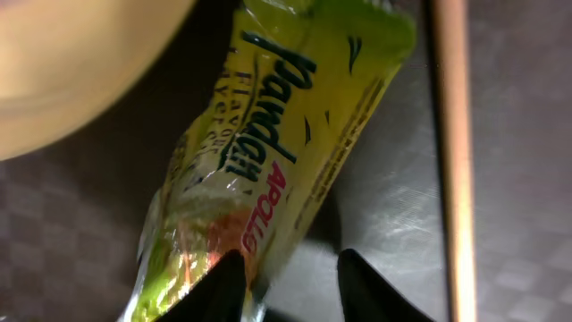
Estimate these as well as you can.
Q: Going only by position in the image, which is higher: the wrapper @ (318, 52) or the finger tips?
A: The wrapper @ (318, 52)
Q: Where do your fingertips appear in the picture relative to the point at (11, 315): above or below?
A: Above
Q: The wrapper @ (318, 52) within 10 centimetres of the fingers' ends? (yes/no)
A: Yes
